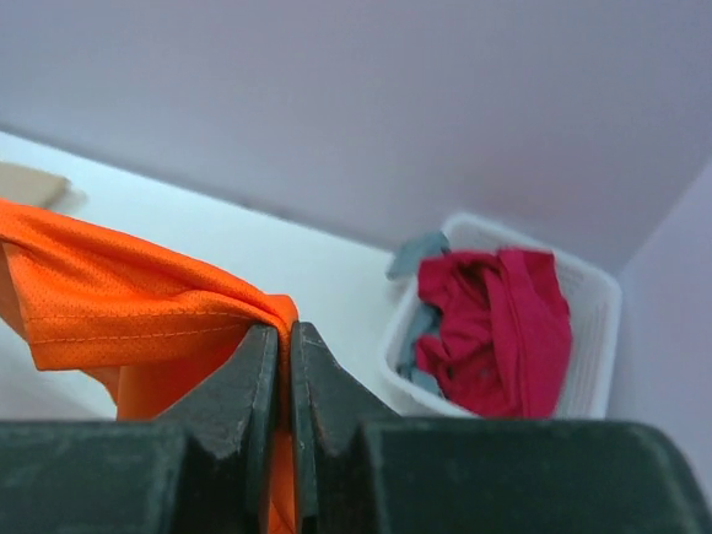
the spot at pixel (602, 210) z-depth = 31 inches
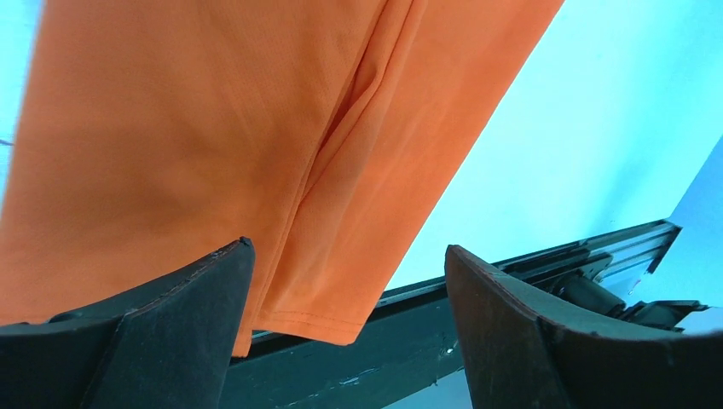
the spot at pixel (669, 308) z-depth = 15 inches
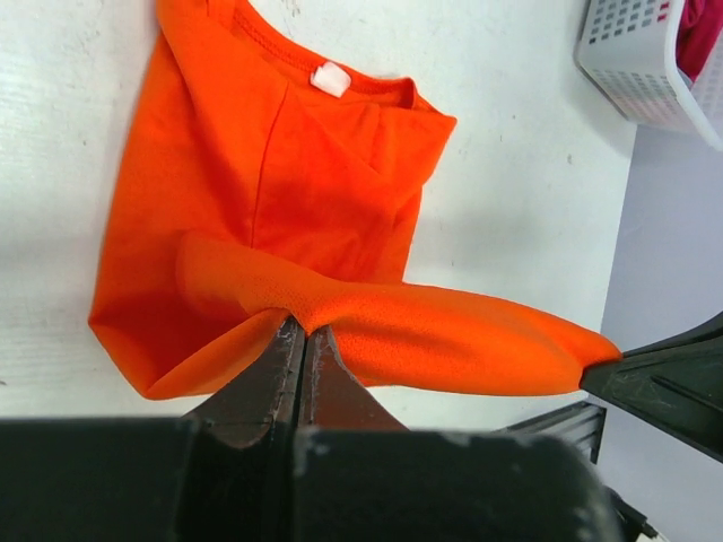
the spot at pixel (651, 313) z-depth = 28 inches
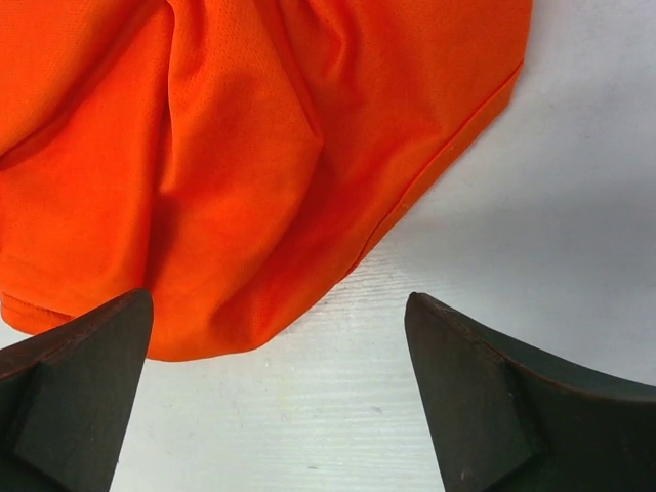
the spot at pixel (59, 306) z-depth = 8 inches
